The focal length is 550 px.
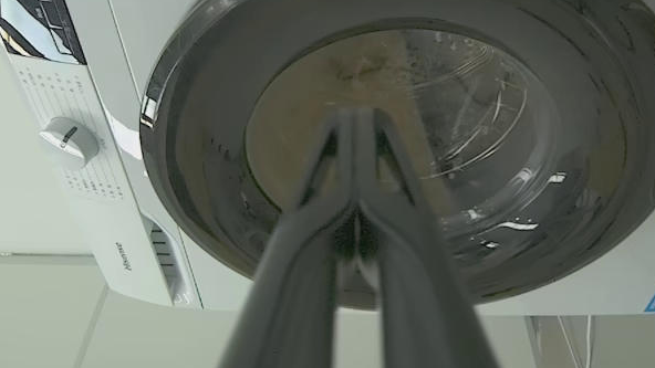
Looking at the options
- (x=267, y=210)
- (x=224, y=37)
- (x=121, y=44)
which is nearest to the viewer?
(x=224, y=37)

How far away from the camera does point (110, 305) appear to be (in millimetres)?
1419

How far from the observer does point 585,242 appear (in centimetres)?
58.2

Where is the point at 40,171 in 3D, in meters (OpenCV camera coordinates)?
(-0.680, -0.032, 1.328)

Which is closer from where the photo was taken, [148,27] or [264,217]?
[148,27]

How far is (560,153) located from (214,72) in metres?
0.33

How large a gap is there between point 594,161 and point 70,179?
0.53m

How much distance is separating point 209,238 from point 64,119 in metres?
0.18

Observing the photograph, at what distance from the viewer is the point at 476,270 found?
2.046 ft

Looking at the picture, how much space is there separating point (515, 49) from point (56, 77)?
40.4 cm

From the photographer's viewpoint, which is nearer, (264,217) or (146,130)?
(146,130)

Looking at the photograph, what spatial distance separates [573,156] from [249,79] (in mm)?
305

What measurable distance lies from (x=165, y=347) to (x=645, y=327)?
100.5 centimetres

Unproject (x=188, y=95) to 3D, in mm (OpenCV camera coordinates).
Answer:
(-112, -72, 440)

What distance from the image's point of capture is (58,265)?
1514 millimetres

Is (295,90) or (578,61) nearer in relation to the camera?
(578,61)

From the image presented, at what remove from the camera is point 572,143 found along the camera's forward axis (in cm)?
49.1

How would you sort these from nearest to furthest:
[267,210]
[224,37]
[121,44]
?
[224,37] < [121,44] < [267,210]

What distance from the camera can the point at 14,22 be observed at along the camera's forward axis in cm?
46.0

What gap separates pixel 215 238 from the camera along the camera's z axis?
1.932 feet

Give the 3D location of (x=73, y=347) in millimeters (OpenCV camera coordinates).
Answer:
(-584, 370, 1347)

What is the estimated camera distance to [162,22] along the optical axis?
1.434 ft

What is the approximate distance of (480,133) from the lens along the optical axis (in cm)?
55.4
